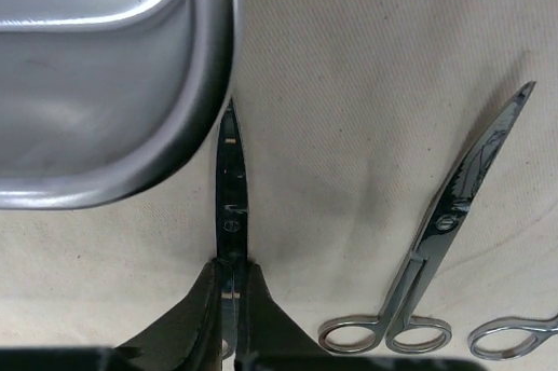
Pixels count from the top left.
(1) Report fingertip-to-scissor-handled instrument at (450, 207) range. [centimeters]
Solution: 7.1
